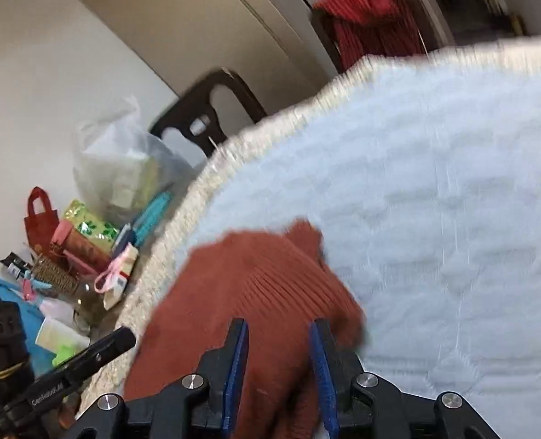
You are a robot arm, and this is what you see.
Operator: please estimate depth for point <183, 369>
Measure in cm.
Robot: Roughly 15.9 centimetres.
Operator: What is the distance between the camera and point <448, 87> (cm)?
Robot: Roughly 25.0 centimetres.
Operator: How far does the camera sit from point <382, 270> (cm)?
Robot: Roughly 16.8 centimetres.
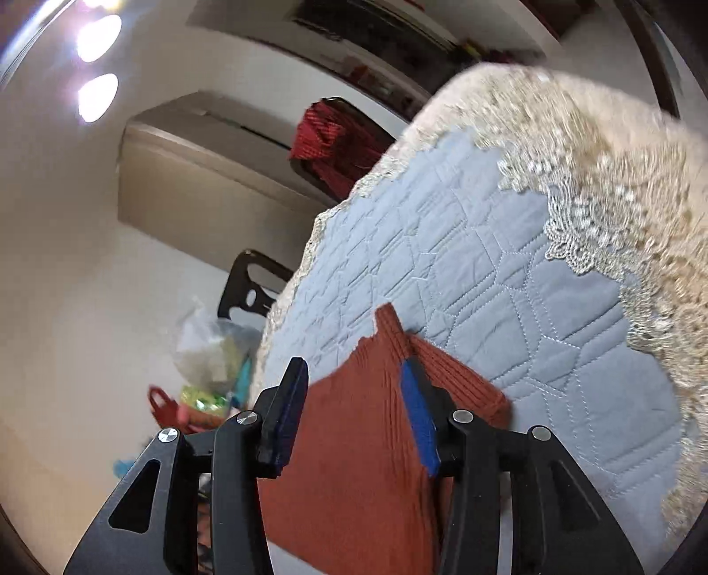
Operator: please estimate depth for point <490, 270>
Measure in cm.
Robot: Roughly 14.9 centimetres.
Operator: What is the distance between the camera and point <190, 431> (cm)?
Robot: Roughly 75.6 centimetres.
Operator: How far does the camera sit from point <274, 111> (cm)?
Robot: Roughly 145.3 centimetres.
